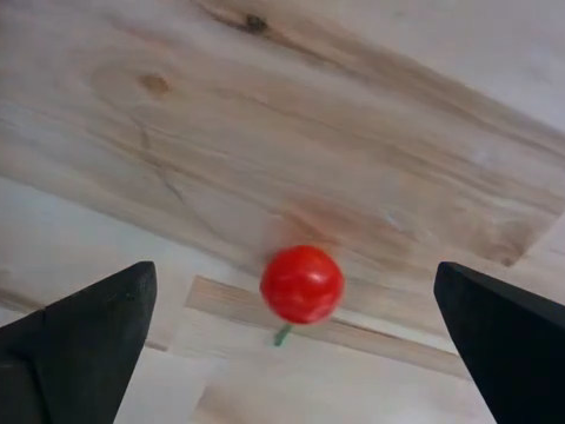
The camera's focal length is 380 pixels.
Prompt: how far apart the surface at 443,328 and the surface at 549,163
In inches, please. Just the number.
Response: 3

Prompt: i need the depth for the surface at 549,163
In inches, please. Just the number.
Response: 4

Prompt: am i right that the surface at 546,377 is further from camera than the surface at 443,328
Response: No.

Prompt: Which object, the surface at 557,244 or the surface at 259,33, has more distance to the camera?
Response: surface at 557,244

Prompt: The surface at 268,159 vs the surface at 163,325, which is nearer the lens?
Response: surface at 268,159

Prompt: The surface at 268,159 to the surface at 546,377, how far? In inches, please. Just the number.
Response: 3

